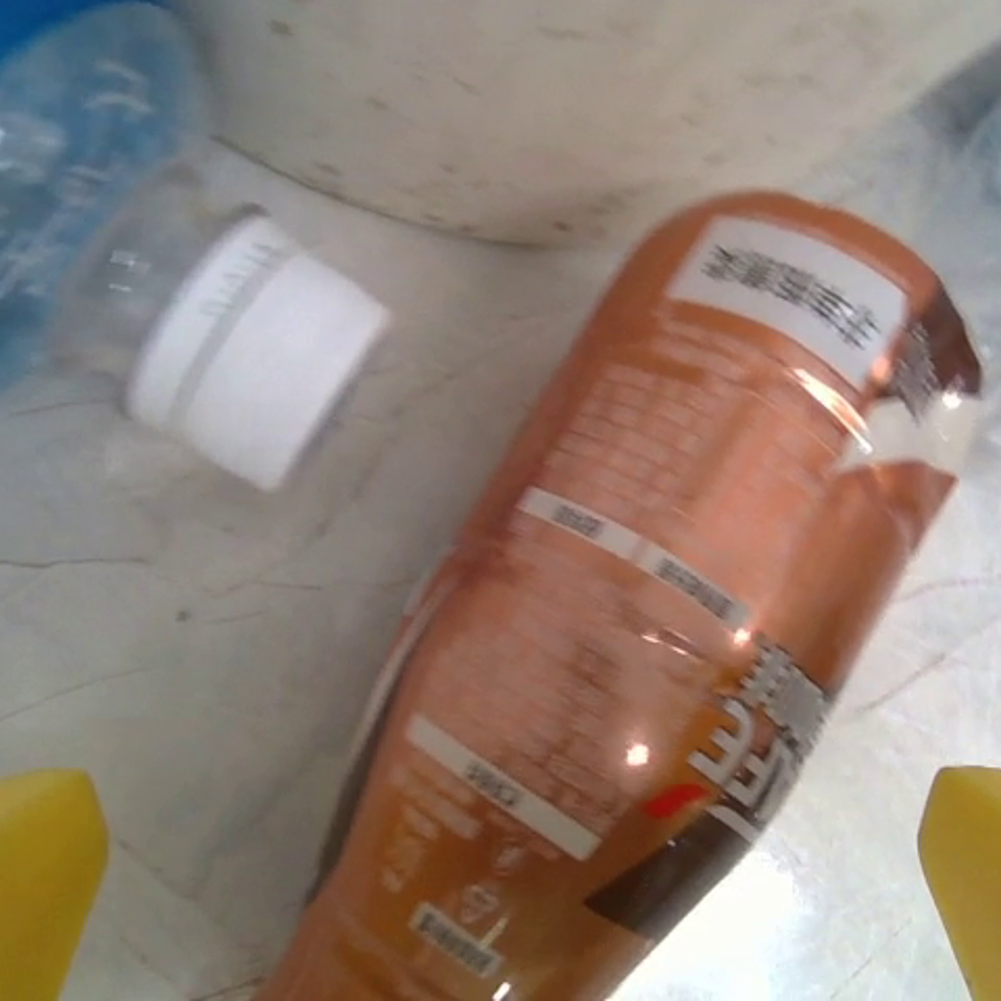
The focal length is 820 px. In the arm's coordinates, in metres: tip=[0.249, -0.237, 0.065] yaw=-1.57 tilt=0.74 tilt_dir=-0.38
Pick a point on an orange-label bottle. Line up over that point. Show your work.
Orange-label bottle: pixel (616, 672)
Where the gripper would land: (512, 812)
Error right in the image: about 0.010 m
Error up in the image: about 0.016 m
Image right, in the arm's axes = (cos(yaw), sin(yaw)) = (cos(-1.57), sin(-1.57)) = (0.001, -1.000)
Image up, in the arm's axes = (-sin(yaw), cos(yaw)) = (1.000, 0.001)
Move = error right * image right + error up * image up = 0.010 * (0.001, -1.000) + 0.016 * (1.000, 0.001) = (0.016, -0.010) m
New position = tip + move = (0.249, -0.237) + (0.016, -0.010) = (0.265, -0.247) m
Length of the move = sqrt(0.016^2 + (-0.010)^2) = 0.019 m
Lined up already (within 0.02 m)? 0.019 < 0.02, so yes
